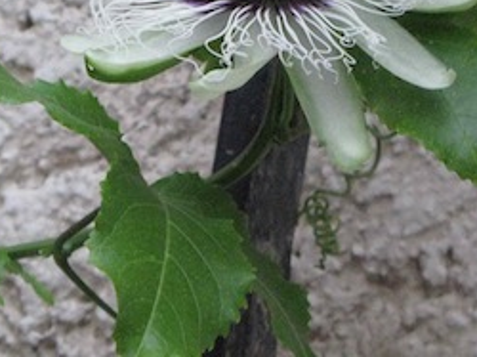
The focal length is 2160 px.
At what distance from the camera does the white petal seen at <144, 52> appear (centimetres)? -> 37.4
